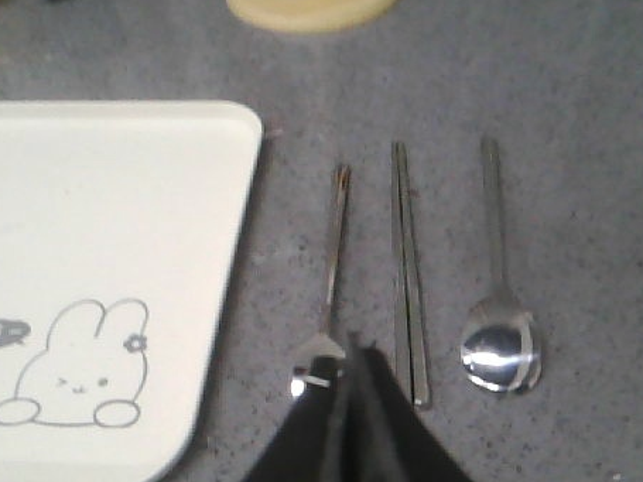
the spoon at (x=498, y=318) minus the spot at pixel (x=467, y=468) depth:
4.9 cm
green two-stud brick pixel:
not in the image
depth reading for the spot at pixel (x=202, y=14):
56.6 cm
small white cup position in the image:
not in the image
